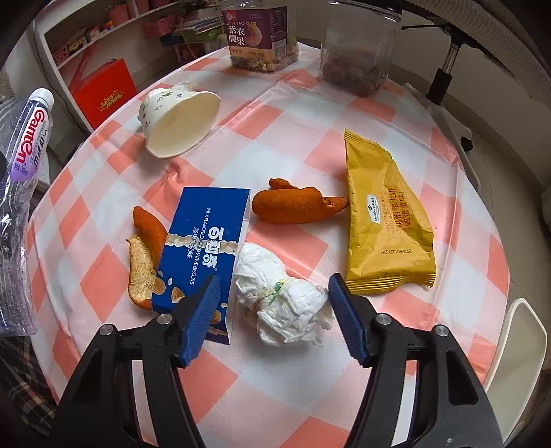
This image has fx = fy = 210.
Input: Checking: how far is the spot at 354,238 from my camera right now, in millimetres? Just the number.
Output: 135
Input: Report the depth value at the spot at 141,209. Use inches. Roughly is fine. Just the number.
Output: 6
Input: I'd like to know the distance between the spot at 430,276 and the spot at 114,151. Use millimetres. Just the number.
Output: 369
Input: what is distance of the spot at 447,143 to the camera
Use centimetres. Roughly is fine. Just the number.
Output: 19
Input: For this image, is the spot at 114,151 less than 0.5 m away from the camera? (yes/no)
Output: Yes.
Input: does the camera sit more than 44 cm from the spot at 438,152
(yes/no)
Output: No.
